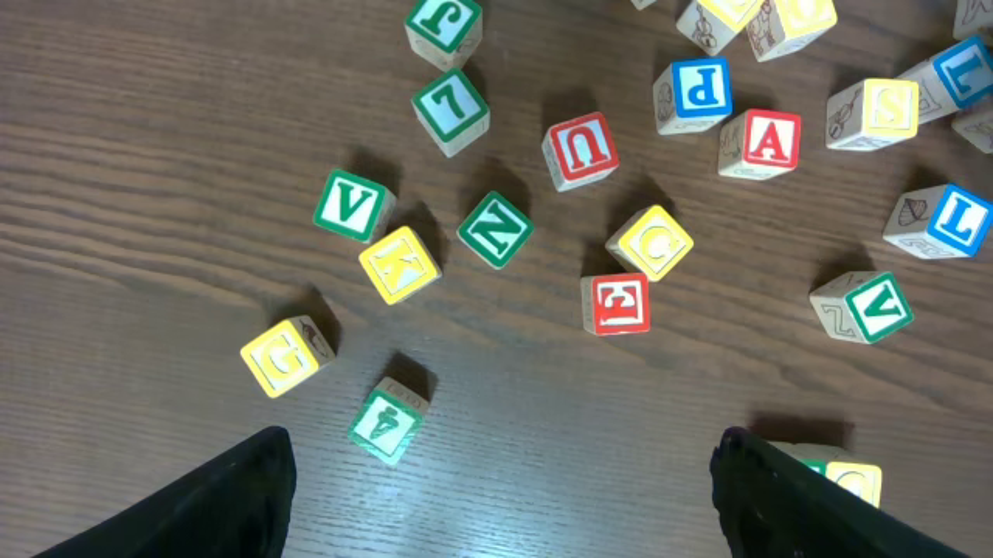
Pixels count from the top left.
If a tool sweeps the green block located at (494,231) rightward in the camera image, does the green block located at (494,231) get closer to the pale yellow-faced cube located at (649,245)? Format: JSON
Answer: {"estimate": "yes"}
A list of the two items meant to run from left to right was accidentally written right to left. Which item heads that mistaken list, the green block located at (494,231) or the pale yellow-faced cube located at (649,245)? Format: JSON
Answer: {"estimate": "the pale yellow-faced cube"}
